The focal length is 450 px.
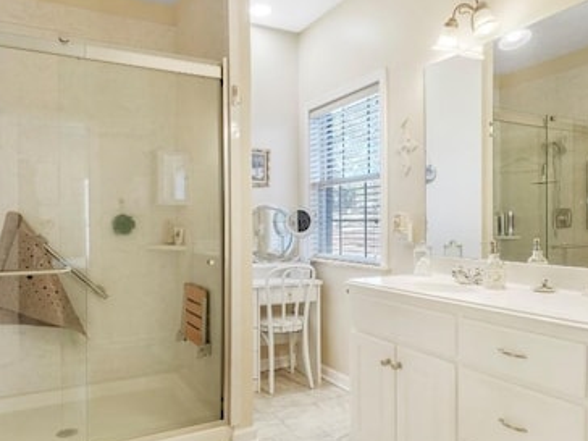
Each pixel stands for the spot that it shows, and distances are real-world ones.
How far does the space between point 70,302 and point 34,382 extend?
56cm

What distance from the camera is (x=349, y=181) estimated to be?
3.36m

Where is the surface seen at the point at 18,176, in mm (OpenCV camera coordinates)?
(-1421, -224, 2306)

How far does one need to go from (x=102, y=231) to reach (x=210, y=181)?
0.65 metres

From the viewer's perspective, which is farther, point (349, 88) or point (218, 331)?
point (349, 88)

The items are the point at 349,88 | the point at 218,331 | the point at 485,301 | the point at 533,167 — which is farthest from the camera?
the point at 349,88

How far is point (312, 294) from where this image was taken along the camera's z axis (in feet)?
11.1

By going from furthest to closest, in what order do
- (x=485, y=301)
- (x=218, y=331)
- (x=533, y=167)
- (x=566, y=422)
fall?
(x=218, y=331) > (x=533, y=167) > (x=485, y=301) > (x=566, y=422)

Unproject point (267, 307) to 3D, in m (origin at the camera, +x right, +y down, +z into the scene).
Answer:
(-0.19, 0.63, 3.24)

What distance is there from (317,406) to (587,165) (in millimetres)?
2064

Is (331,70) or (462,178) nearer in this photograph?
(462,178)

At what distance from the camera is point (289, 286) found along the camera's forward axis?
10.7ft

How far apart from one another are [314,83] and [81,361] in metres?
2.57

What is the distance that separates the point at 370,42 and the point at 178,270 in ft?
6.32

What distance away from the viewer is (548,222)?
1.99m

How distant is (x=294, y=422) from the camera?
2687mm

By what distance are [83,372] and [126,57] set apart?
1.71 m

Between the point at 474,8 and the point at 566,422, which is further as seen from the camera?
the point at 474,8

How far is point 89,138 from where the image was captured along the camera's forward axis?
2.39 meters

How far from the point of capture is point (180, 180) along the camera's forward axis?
8.26ft

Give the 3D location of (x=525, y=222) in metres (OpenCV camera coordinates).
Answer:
(1.06, 0.01, 2.09)

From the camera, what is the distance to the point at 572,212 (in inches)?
74.8

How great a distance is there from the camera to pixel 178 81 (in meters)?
2.44
